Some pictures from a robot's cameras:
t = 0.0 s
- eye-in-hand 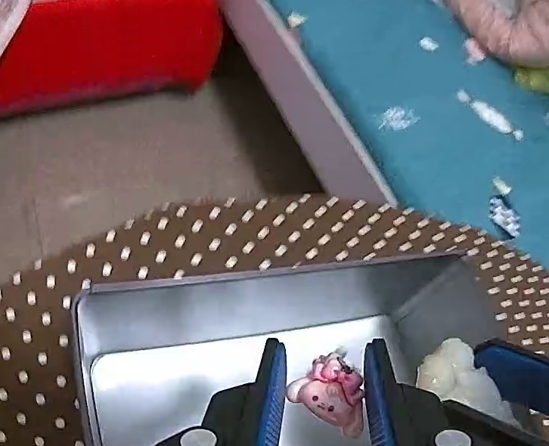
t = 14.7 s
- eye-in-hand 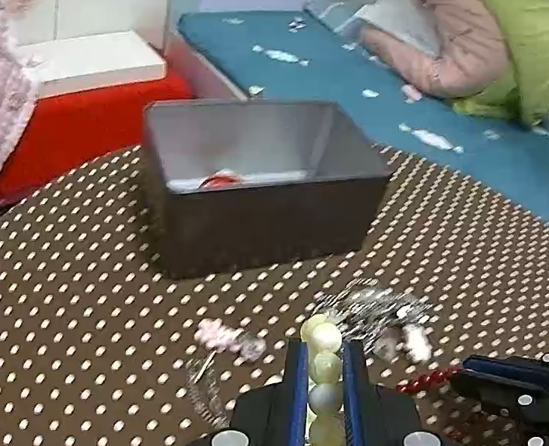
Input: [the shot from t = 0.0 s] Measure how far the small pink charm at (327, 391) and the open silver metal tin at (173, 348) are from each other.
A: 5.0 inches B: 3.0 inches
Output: B
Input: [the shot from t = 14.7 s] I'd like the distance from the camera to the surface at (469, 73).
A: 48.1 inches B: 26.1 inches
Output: A
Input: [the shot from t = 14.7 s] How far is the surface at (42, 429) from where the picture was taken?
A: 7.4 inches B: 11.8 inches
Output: A
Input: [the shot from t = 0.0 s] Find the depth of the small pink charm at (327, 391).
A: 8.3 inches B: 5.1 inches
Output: B
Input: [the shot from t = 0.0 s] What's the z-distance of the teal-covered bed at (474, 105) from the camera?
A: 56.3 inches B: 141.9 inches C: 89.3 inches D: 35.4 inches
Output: D
